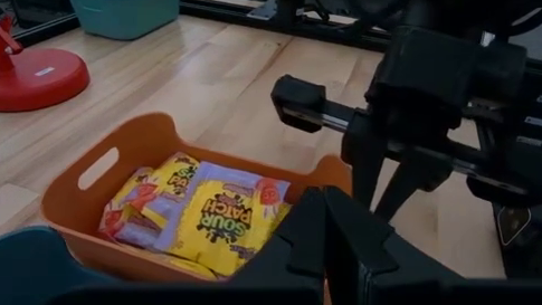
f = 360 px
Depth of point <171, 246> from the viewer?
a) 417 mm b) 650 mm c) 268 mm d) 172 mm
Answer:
c
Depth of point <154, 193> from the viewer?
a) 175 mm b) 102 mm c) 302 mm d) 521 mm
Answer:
c
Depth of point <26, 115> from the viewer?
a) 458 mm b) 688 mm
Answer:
a
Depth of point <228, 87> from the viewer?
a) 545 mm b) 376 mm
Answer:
a
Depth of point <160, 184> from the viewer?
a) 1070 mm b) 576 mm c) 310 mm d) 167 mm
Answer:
c
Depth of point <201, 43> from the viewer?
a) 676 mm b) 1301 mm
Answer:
a
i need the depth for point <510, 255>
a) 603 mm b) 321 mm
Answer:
b
